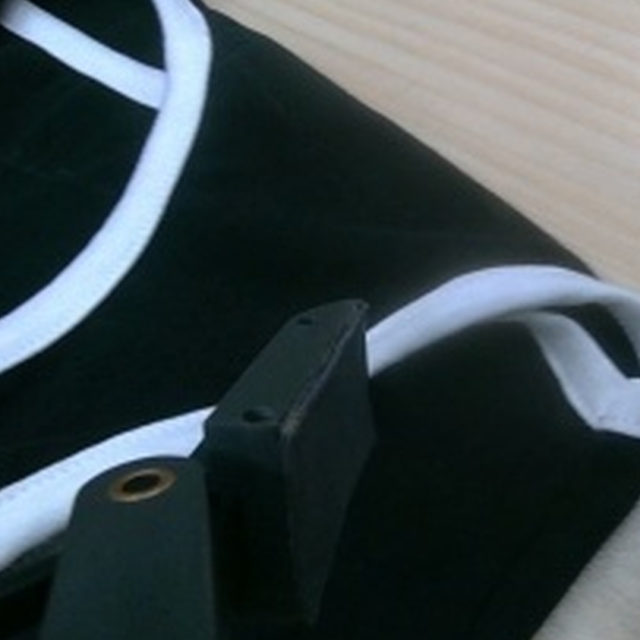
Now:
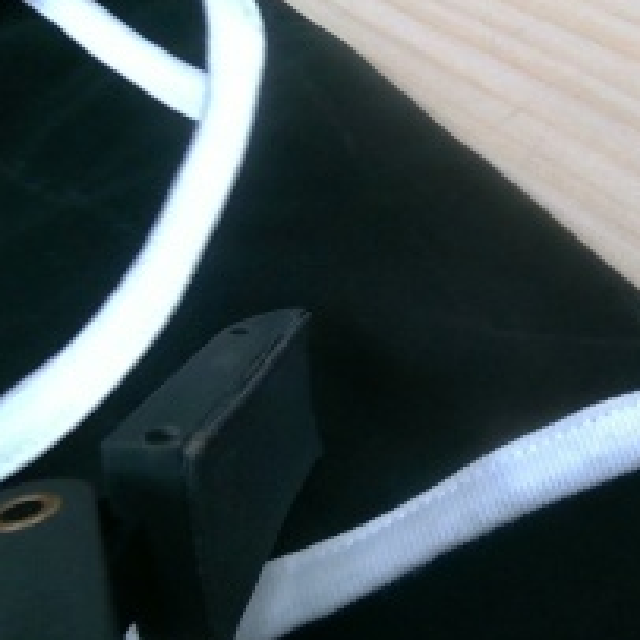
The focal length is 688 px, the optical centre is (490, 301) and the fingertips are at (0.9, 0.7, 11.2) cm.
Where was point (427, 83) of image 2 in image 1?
[339, 68]
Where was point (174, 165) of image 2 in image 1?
[141, 144]
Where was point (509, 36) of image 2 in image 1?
[406, 29]
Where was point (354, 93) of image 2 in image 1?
[280, 77]
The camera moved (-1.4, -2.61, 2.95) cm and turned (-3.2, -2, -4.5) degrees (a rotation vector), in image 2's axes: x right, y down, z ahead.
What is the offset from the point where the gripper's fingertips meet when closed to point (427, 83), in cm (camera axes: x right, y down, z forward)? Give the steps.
Same point in image 1: (339, 68)
Lens distortion: small
Corrected for the turn = (339, 68) rotated by (3.2, 2, 4.5) degrees = (382, 16)
Parallax in y = 16 - 83 = -67 px
Pixels from centre = 16 - 301 = -285 px
Depth = (focal length * move down - pixels from centre * move ahead) / parallax = (688 * (-2.61) - (-285) * 2.95) / (-67) = (-1795.68 - (-840.75)) / (-67) = -954.93 / (-67) = 14.3 cm
Right of the camera = (x - centre x) * depth / focal length = (427 - 490) * 14.3 / 688 = -1.3 cm
Down from the camera = (y - centre y) * depth / focal length = (83 - 301) * 14.3 / 688 = -4.5 cm
From the fingertips = (right, down, depth) - fingertips = (-1.3, -4.5, 14.3) - (0.9, 0.7, 11.2) = (-2.2, -5.2, 3.1) cm
Between the fingers? no
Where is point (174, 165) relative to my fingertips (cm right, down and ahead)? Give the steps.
Same point in image 1: (141, 144)
Lens distortion: small
Corrected for the turn = (141, 144) rotated by (3.2, 2, 4.5) degrees = (180, 80)
Parallax in y = 80 - 165 = -85 px
Pixels from centre = 80 - 301 = -221 px
Depth = (focal length * move down - pixels from centre * move ahead) / parallax = (688 * (-2.61) - (-221) * 2.95) / (-85) = (-1795.68 - (-651.95)) / (-85) = -1143.73 / (-85) = 13.5 cm
Right of the camera = (x - centre x) * depth / focal length = (174 - 490) * 13.5 / 688 = -6.2 cm
Down from the camera = (y - centre y) * depth / focal length = (165 - 301) * 13.5 / 688 = -2.7 cm
From the fingertips = (right, down, depth) - fingertips = (-6.2, -2.7, 13.5) - (0.9, 0.7, 11.2) = (-7.1, -3.4, 2.3) cm
Between the fingers? no
